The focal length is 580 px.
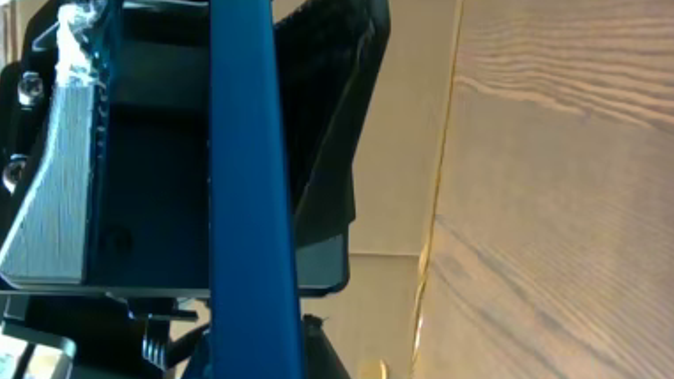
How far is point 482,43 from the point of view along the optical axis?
0.730 metres

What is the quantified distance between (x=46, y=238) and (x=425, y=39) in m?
0.738

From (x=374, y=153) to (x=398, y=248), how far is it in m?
0.150

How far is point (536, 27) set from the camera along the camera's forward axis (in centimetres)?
61.3

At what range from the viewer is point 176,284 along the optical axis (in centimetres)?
12.9

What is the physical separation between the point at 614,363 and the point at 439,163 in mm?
401

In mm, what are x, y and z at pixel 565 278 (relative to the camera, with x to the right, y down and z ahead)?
(200, 79, 554)

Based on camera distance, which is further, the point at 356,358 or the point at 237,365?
the point at 356,358

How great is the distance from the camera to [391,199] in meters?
0.854

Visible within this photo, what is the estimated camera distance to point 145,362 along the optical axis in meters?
0.218

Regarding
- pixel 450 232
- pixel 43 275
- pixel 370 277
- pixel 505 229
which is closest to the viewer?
pixel 43 275

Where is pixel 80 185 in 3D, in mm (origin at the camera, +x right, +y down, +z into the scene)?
(-56, -1, 119)

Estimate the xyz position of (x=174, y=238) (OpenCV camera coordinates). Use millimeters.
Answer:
(-39, 12, 134)

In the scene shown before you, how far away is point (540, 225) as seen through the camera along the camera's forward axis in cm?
59.4

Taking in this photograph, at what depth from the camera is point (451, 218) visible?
79.7 centimetres

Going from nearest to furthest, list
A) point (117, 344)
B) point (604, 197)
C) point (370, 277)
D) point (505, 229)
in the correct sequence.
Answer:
point (117, 344) → point (604, 197) → point (505, 229) → point (370, 277)

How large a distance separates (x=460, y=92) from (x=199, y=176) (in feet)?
2.245

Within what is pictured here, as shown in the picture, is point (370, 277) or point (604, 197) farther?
point (370, 277)

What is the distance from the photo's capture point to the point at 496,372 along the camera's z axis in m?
0.667

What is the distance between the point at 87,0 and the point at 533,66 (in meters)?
0.577

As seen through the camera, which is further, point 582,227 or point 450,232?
point 450,232

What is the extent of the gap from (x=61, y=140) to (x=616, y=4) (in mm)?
498

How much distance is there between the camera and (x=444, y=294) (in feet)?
2.646
